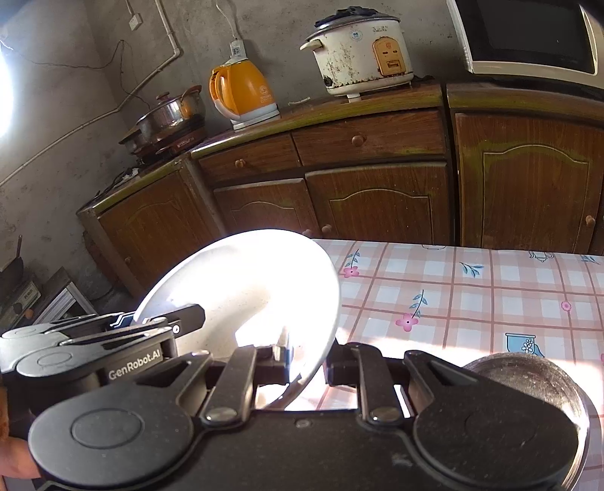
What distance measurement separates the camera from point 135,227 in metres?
0.901

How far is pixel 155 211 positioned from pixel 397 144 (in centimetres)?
81.6

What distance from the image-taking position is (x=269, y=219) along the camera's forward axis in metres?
0.883

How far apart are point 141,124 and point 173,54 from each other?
24.02 inches

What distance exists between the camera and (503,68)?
14.52 inches

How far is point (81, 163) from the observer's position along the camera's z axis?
4.552 feet

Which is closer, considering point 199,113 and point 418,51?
point 418,51

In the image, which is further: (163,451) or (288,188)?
(288,188)

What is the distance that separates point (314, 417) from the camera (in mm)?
58

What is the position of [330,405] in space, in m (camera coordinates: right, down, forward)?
(0.036, 0.178, 0.324)

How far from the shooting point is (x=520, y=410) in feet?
0.153

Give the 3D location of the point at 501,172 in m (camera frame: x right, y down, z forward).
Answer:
(0.427, -0.200, 0.467)

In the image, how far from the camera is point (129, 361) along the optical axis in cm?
10.8

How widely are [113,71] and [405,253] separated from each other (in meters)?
2.191

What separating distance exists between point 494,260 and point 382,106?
382mm

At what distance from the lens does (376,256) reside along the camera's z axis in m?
0.516

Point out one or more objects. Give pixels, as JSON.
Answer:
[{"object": "metal bowl", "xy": [536, 382]}]

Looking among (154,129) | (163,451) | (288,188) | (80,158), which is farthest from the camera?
(80,158)
